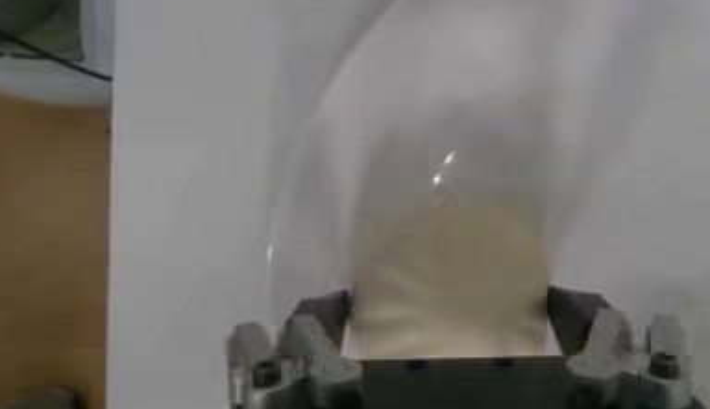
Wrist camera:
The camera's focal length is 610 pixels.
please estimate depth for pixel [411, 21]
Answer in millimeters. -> Roughly 224 mm from the viewpoint.
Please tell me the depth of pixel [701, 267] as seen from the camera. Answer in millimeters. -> The depth is 238 mm.
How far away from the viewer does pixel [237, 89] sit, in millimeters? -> 262 mm from the camera.
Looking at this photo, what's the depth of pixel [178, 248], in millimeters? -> It's about 271 mm away.
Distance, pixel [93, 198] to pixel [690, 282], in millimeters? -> Around 997 mm, point to point.
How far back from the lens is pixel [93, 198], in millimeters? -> That's 1061 mm.
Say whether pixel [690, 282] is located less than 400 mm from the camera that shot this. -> Yes
